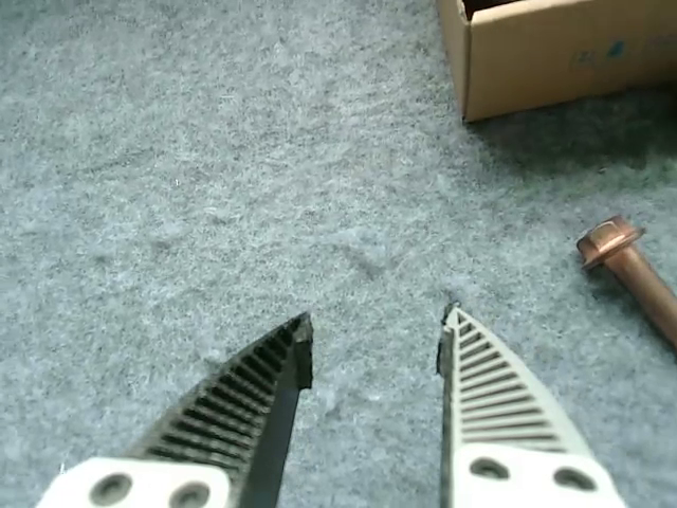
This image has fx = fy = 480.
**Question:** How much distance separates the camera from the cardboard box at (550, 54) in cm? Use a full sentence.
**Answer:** Relative to the camera, the cardboard box at (550, 54) sits at a depth of 14.7 cm.

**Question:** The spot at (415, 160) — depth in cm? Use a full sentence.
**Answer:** Seen from the camera, the spot at (415, 160) lies at a depth of 18.0 cm.

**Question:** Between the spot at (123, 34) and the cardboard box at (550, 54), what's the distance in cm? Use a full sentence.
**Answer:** The Euclidean distance from the spot at (123, 34) to the cardboard box at (550, 54) measures 20.0 cm.

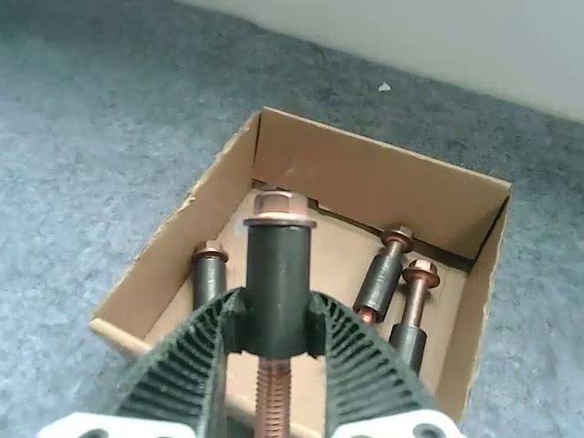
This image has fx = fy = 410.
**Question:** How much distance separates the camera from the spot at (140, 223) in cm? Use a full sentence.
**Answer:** Relative to the camera, the spot at (140, 223) sits at a depth of 26.1 cm.

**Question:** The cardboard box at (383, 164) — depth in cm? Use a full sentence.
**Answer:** Seen from the camera, the cardboard box at (383, 164) lies at a depth of 23.0 cm.

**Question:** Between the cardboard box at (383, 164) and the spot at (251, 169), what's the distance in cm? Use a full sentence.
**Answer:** The Euclidean distance from the cardboard box at (383, 164) to the spot at (251, 169) measures 8.8 cm.

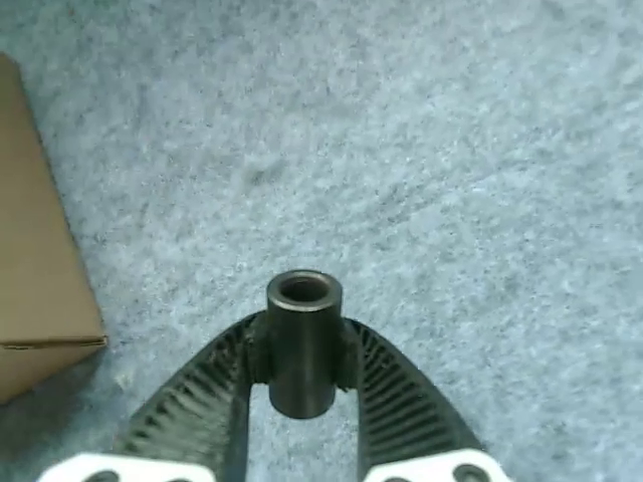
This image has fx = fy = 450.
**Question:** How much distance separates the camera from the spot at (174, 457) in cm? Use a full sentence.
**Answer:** Relative to the camera, the spot at (174, 457) sits at a depth of 7.7 cm.

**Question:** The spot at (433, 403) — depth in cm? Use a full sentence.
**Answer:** Seen from the camera, the spot at (433, 403) lies at a depth of 9.1 cm.

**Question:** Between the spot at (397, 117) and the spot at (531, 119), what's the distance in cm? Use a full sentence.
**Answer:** The Euclidean distance from the spot at (397, 117) to the spot at (531, 119) measures 4.8 cm.

